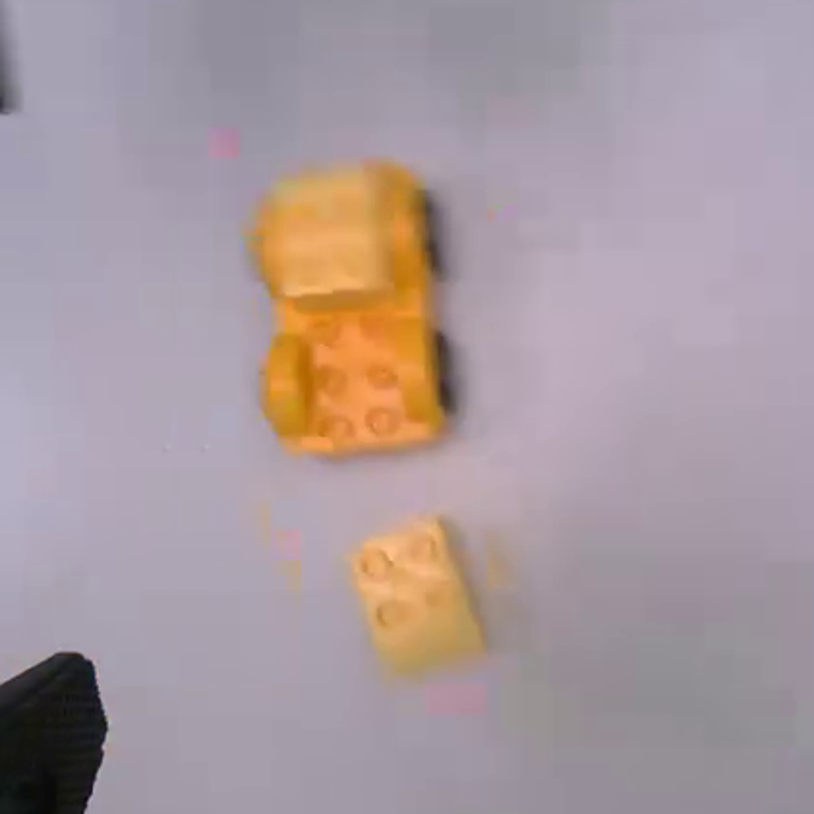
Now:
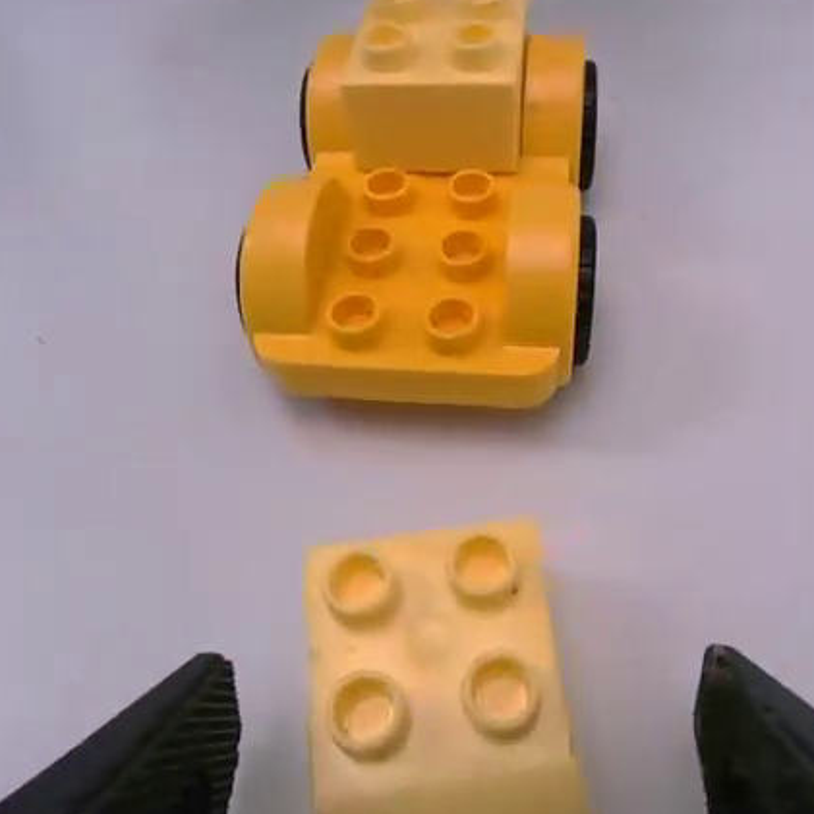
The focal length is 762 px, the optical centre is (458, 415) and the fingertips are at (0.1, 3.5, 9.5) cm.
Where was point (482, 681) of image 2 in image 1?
[430, 592]
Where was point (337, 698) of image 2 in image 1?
[376, 610]
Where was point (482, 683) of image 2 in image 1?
[430, 594]
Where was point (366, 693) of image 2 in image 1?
[386, 605]
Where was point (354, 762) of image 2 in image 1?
[386, 629]
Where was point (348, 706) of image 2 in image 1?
[381, 611]
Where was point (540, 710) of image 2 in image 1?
[455, 598]
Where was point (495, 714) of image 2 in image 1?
[436, 606]
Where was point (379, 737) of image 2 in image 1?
[394, 619]
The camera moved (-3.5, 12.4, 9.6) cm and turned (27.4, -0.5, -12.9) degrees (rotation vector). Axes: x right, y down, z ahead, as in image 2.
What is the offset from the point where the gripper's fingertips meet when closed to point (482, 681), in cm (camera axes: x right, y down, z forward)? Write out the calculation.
In image 1: (430, 592)
Lens distortion: small
With the camera's turn undone = (430, 592) rotated by (-27.4, 0.5, 12.9) degrees = (331, 1046)
Disparity in y = 1046 - 681 = 365 px
Pixels from centre = 1046 - 415 = 631 px
Depth = (focal length * move down - pixels from centre * move ahead) / disparity = (762 * 12.4 - 631 * 9.6) / 365 = (9448.8 - 6057.6) / 365 = 3391.2 / 365 = 9.3 cm
Right of the camera = (x - centre x) * depth / focal length = (482 - 458) * 9.3 / 762 = 0.3 cm
Down from the camera = (y - centre y) * depth / focal length = (681 - 415) * 9.3 / 762 = 3.2 cm
From the fingertips = (right, down, depth) - fingertips = (0.3, 3.2, 9.3) - (0.1, 3.5, 9.5) = (0.2, -0.3, -0.2) cm
Between the fingers? yes
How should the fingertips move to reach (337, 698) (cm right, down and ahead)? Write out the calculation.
In image 1: (376, 610)
Lens distortion: small
With the camera's turn undone = (376, 610) rotated by (-27.4, 0.5, 12.9) degrees = (258, 1057)
Disparity in y = 1057 - 698 = 359 px
Pixels from centre = 1057 - 415 = 642 px
Depth = (focal length * move down - pixels from centre * move ahead) / disparity = (762 * 12.4 - 642 * 9.6) / 359 = (9448.8 - 6163.2) / 359 = 3285.6 / 359 = 9.2 cm
Right of the camera = (x - centre x) * depth / focal length = (337 - 458) * 9.2 / 762 = -1.5 cm
Down from the camera = (y - centre y) * depth / focal length = (698 - 415) * 9.2 / 762 = 3.4 cm
From the fingertips = (right, down, depth) - fingertips = (-1.5, 3.4, 9.2) - (0.1, 3.5, 9.5) = (-1.6, -0.1, -0.3) cm
Between the fingers? yes
